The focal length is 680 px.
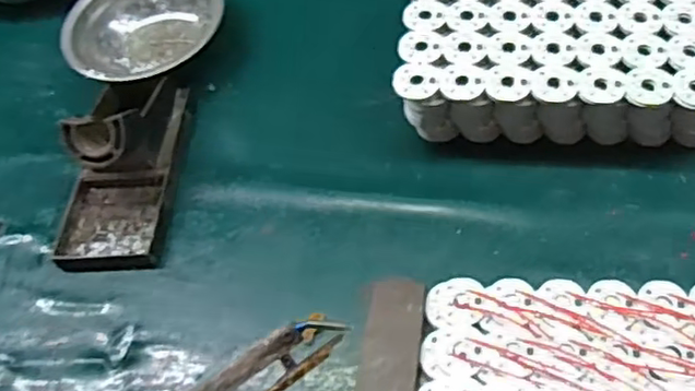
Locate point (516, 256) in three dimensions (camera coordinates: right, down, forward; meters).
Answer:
(0.113, 0.040, 0.449)

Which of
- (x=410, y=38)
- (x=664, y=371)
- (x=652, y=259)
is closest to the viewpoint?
(x=664, y=371)

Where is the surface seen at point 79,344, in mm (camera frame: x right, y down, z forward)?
(-167, 93, 471)

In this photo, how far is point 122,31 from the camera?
606mm

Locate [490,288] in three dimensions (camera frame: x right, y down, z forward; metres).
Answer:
(0.091, 0.058, 0.429)

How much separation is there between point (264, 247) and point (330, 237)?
4.6 centimetres

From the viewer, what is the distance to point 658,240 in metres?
0.435

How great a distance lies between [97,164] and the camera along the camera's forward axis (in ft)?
1.610

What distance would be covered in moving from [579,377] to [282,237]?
0.216 meters

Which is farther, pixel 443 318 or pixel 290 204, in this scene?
pixel 290 204

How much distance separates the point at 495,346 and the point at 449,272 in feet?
0.197

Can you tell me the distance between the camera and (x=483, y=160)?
1.626ft

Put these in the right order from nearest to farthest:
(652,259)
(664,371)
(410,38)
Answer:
(664,371), (652,259), (410,38)

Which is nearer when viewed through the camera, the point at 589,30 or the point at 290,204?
the point at 589,30

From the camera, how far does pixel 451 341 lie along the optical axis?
418mm

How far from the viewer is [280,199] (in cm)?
50.5

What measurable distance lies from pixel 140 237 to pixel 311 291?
130 mm

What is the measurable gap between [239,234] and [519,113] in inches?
8.41

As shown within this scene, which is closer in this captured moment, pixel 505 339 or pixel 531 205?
pixel 505 339

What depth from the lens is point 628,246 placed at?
0.437 m

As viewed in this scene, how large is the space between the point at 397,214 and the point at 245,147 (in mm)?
134

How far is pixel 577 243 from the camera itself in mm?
445

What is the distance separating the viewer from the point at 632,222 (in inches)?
17.50
